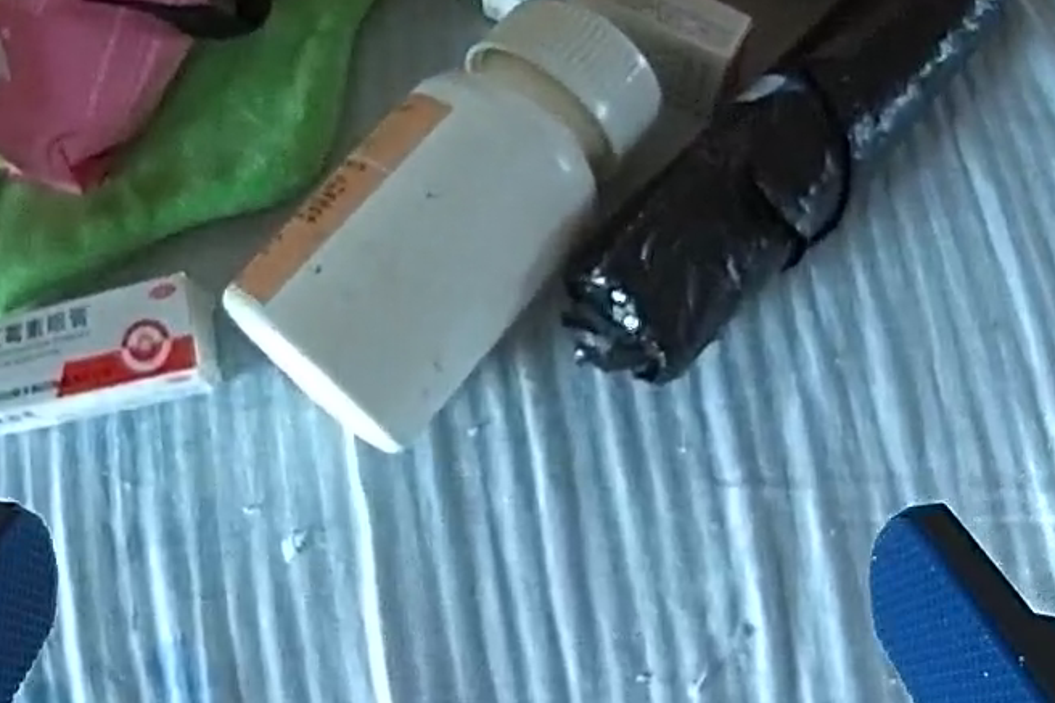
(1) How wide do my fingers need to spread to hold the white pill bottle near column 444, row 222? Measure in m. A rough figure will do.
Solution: 0.05
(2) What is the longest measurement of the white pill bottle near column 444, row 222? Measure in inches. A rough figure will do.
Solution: 4
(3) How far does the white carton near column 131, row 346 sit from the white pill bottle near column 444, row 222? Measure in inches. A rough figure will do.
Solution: 3
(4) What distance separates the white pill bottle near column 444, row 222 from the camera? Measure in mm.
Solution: 199
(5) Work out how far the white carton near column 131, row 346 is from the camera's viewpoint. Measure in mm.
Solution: 228
